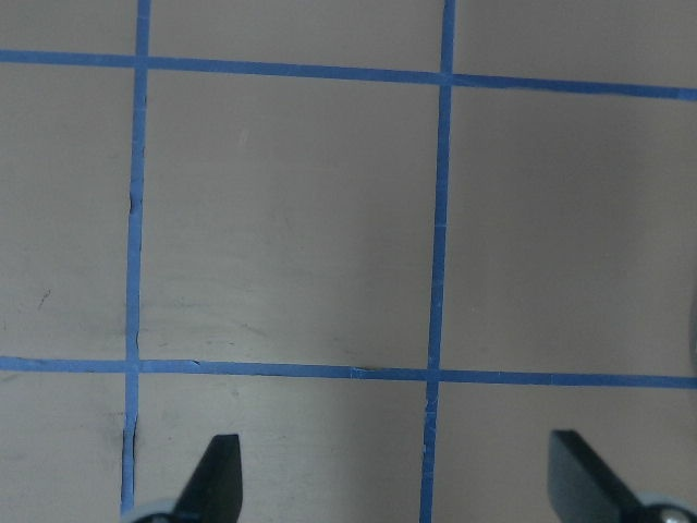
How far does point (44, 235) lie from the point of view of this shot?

15.4 in

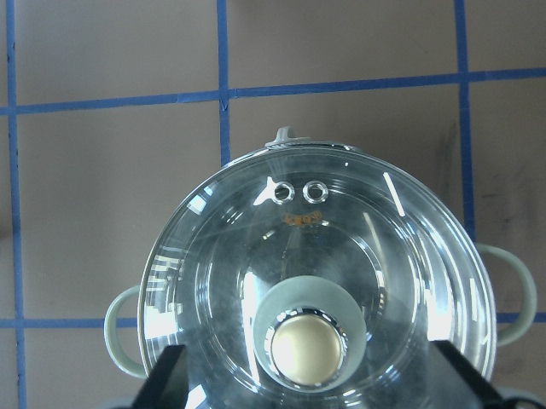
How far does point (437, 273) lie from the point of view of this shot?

11.4 in

